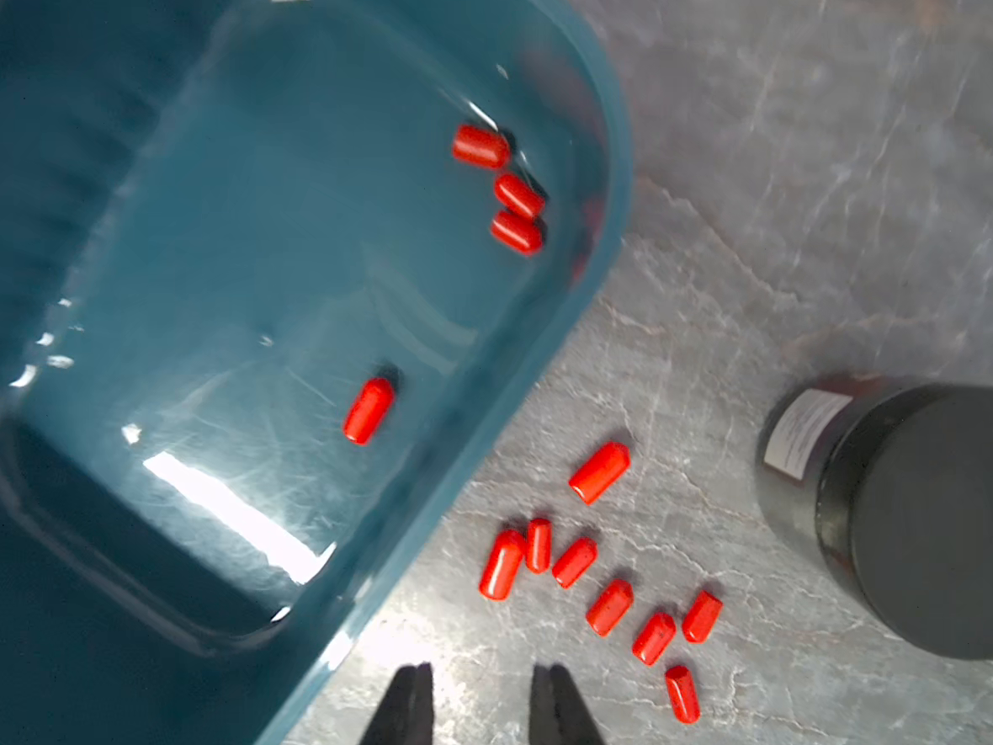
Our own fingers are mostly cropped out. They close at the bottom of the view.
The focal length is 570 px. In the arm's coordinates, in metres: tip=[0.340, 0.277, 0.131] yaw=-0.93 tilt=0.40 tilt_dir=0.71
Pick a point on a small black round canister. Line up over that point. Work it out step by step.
Small black round canister: at (975, 521)
Spot straight below the gripper: (488, 504)
Error right in the image ≈ 0.129 m
Error up in the image ≈ 0.014 m, ignoring height (the point only appears below the landing spot because of the viewpoint)
Image right, in the arm's axes = (cos(yaw), sin(yaw)) = (cos(-0.93), sin(-0.93)) = (0.598, -0.802)
Image up, in the arm's axes = (-sin(yaw), cos(yaw)) = (0.802, 0.598)
Move = error right × image right + error up × image up = 0.129 × (0.598, -0.802) + 0.014 × (0.802, 0.598) = (0.088, -0.095) m
Goal = tip + move = (0.340, 0.277) + (0.088, -0.095) = (0.428, 0.182) m
Distance to move = √(0.088² + (-0.095)²) = 0.129 m
Lined up already (within 0.02 m)? 0.129 ≥ 0.02, so no
